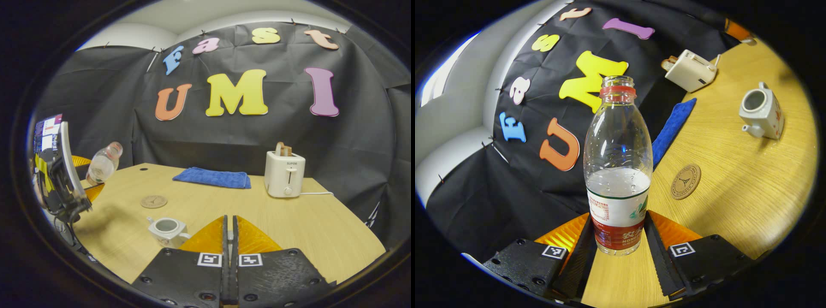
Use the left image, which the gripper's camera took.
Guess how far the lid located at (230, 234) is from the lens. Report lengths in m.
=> 0.098 m
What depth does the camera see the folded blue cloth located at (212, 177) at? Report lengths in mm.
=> 623 mm
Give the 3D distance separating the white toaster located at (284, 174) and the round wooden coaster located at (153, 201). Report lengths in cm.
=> 44.5 cm
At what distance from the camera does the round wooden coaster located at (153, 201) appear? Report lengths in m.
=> 0.404 m
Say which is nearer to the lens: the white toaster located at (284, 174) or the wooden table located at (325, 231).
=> the wooden table
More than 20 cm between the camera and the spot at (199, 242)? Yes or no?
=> no
